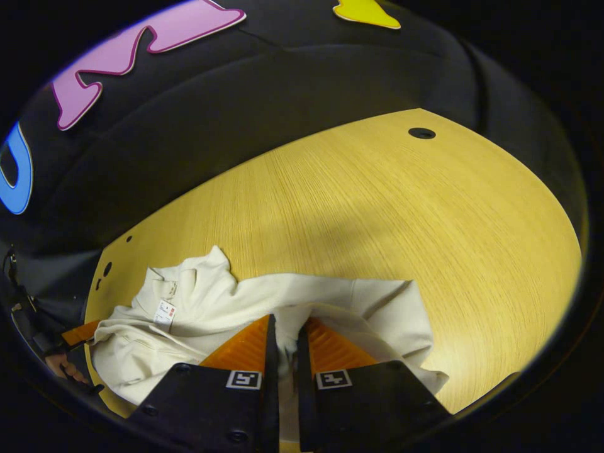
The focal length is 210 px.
Depth comparison between the spot at pixel (x=386, y=311) and the spot at pixel (x=173, y=123): which is farther?
Answer: The spot at pixel (x=173, y=123).
Camera-to-spot at pixel (x=159, y=297) range (millimetres)?
Answer: ~236 mm.
depth of the spot at pixel (x=177, y=133)
In millimetres, please.
Answer: ~283 mm.
How far back from the lens is the spot at pixel (x=328, y=279) (millimetres)?
Answer: ~194 mm.
What's the camera's distance to the spot at pixel (x=394, y=138) (millimetres)?
Answer: ~322 mm.
How much distance separates the camera from the spot at pixel (x=168, y=328) (millimetres)?
Answer: ~198 mm.
So how far is the spot at pixel (x=394, y=138) from the spot at pixel (x=177, y=133) (millimetres)?
Answer: ~407 mm.
distance the spot at pixel (x=328, y=279) and the spot at pixel (x=173, y=123)
In millimetres, please.
Answer: ~376 mm.
